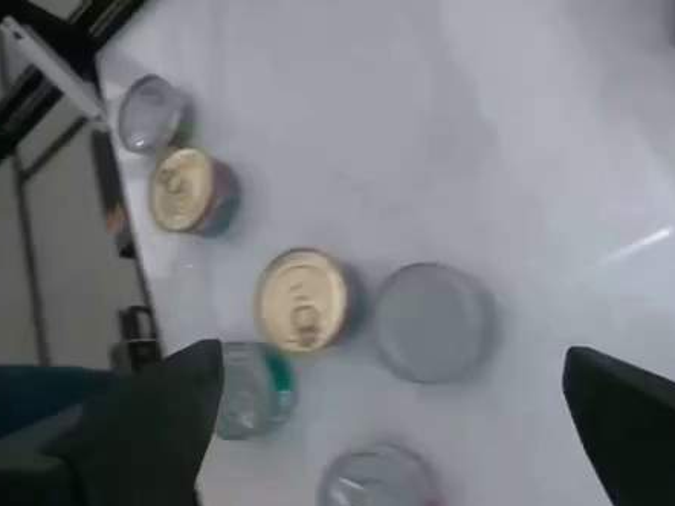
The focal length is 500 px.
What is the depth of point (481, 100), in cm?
38.2
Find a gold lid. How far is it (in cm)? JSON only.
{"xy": [301, 292], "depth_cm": 39.9}
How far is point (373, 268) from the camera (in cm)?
41.5
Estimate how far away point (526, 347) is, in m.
0.347
